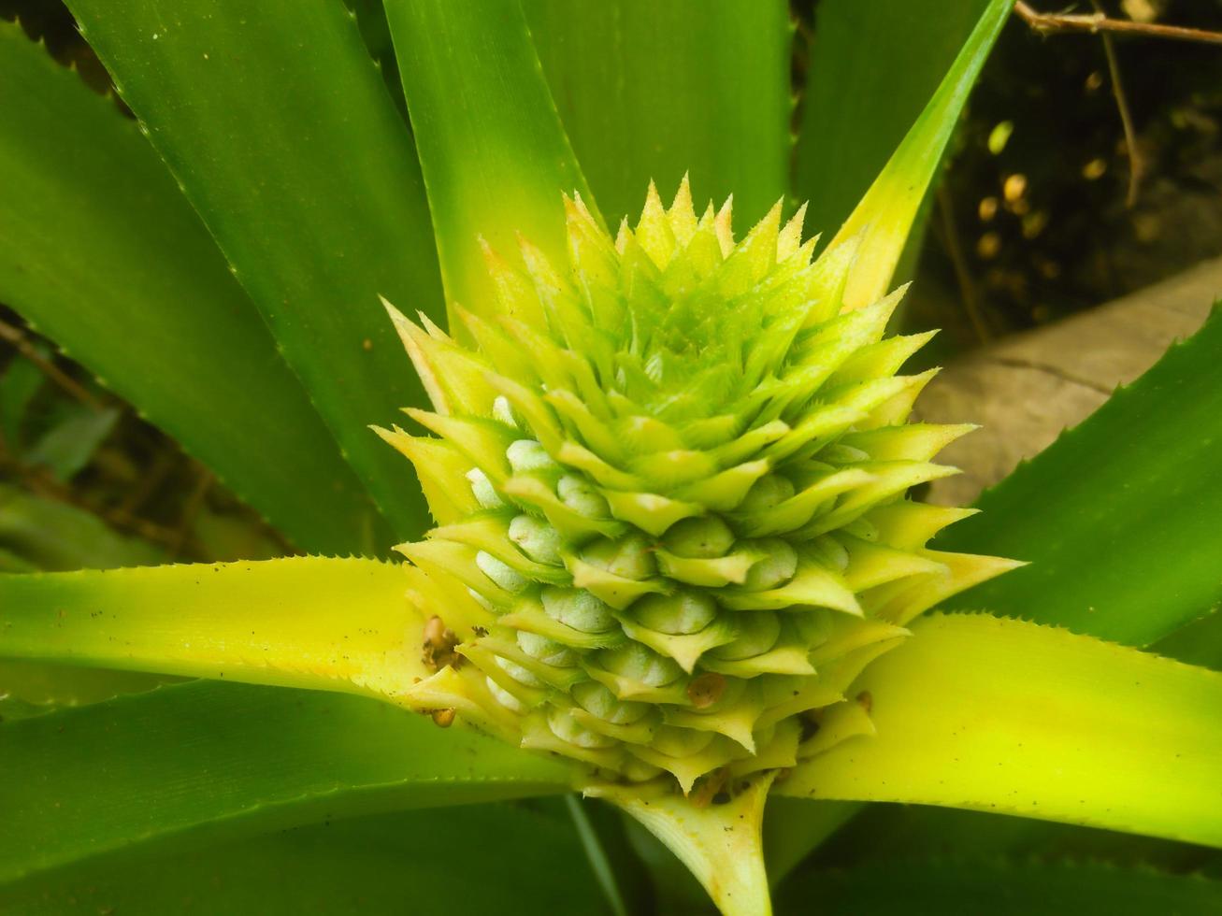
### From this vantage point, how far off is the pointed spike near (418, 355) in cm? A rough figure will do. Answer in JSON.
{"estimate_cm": 23}

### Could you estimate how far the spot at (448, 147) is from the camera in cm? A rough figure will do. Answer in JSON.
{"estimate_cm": 23}

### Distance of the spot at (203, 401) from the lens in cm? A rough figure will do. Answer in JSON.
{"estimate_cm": 28}

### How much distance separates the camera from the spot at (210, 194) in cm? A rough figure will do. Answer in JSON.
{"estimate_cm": 24}

